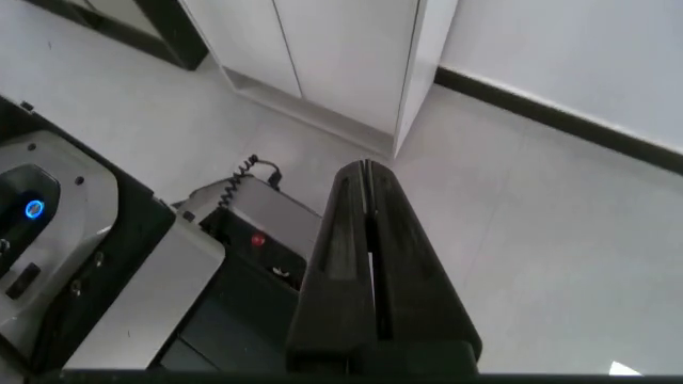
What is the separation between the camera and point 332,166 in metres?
0.89

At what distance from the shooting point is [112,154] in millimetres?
965

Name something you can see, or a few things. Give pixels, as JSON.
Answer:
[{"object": "pale floor", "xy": [556, 235]}]

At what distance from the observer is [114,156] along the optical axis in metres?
0.96
